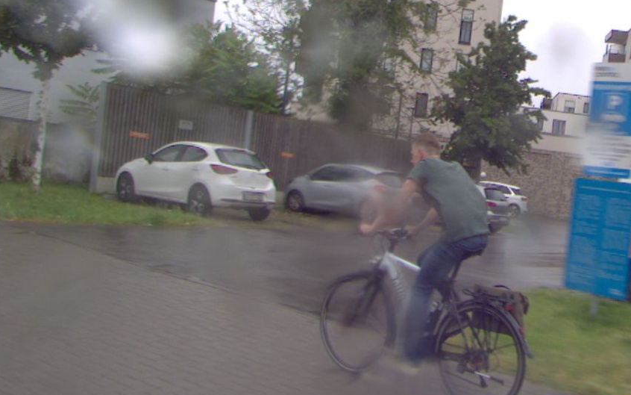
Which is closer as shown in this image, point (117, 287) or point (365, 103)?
point (117, 287)

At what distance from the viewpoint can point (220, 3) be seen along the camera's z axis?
26.3 m

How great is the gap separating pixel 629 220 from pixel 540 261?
1.06 meters

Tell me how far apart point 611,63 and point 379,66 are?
184ft

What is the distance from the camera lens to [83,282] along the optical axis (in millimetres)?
8238

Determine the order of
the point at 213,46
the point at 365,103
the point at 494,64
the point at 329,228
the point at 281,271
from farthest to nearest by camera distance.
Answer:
1. the point at 365,103
2. the point at 494,64
3. the point at 213,46
4. the point at 329,228
5. the point at 281,271

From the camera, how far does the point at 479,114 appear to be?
23931 mm

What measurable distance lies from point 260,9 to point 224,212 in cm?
1115

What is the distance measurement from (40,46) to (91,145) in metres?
5.45

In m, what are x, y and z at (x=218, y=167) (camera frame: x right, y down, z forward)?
(-1.83, -0.58, 15.39)

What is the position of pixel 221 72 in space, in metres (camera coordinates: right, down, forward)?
(-2.46, -3.33, 21.54)

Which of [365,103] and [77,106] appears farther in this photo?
[365,103]

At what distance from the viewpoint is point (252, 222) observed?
16.5 meters

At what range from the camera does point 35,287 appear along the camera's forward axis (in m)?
7.85

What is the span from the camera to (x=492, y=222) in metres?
4.42

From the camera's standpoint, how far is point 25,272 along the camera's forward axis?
8538 mm

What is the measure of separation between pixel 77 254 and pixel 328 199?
10.9 meters

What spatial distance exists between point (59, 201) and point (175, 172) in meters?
2.18

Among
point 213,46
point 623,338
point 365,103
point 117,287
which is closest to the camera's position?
point 623,338

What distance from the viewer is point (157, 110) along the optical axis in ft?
63.0

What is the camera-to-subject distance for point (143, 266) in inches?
373

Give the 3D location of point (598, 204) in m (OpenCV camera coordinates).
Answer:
(3.05, 0.08, 7.54)

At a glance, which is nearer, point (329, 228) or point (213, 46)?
point (329, 228)
